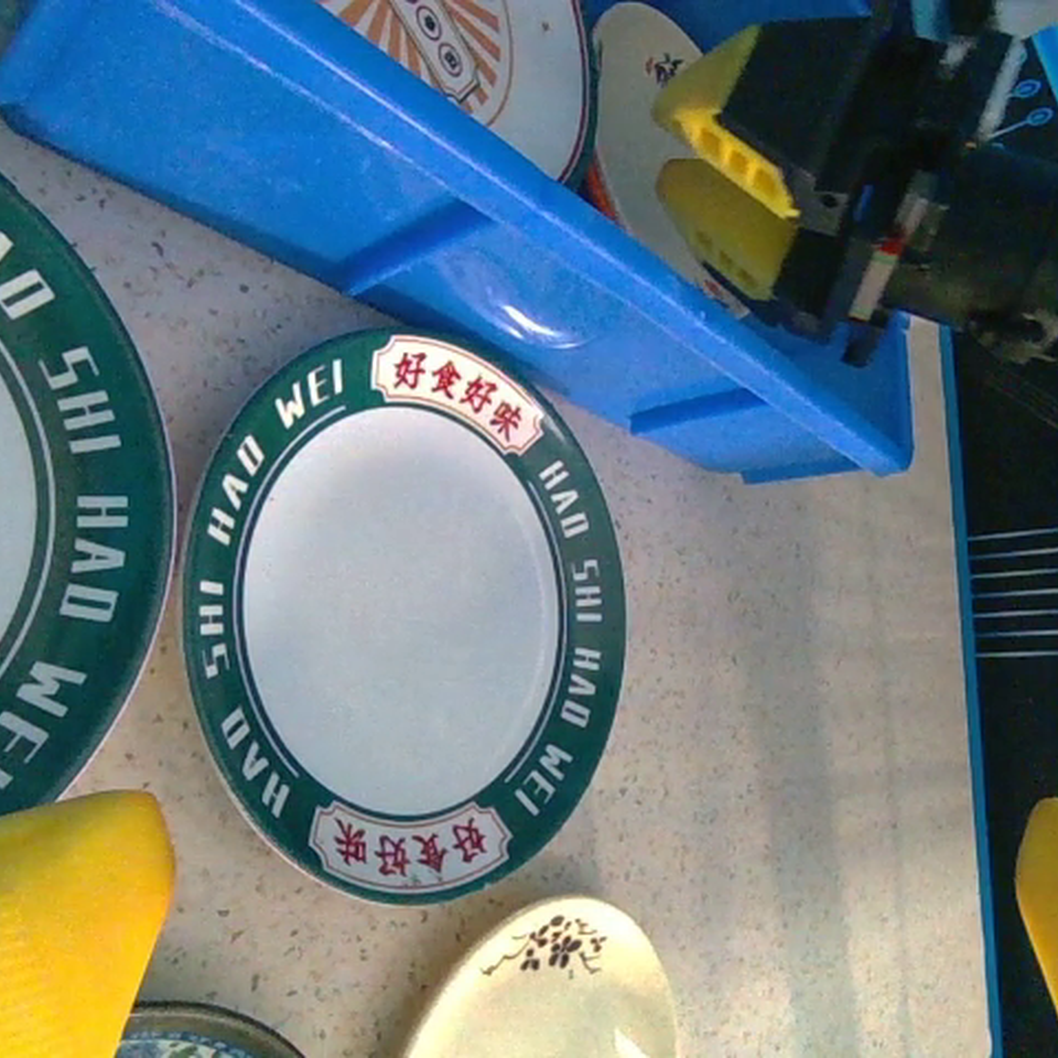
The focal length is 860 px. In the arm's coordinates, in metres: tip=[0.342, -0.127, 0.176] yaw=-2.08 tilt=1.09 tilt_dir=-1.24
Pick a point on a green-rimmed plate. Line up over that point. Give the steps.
Green-rimmed plate: at (404, 618)
Going straight down, the gripper lands at: (58, 786)
Error right in the image ≈ 0.102 m
Error up in the image ≈ 0.050 m
Image right, in the arm's axes = (cos(yaw), sin(yaw)) = (cos(-2.08), sin(-2.08)) = (-0.487, -0.873)
Image up, in the arm's axes = (-sin(yaw), cos(yaw)) = (0.873, -0.487)
Move = error right * image right + error up * image up = 0.102 * (-0.487, -0.873) + 0.050 * (0.873, -0.487) = (-0.006, -0.113) m
Target = tip + move = (0.342, -0.127) + (-0.006, -0.113) = (0.336, -0.240) m
Length of the move = sqrt((-0.006)^2 + (-0.113)^2) = 0.113 m
Lined up before the move (within 0.02 m)? 0.113 >= 0.02, so no
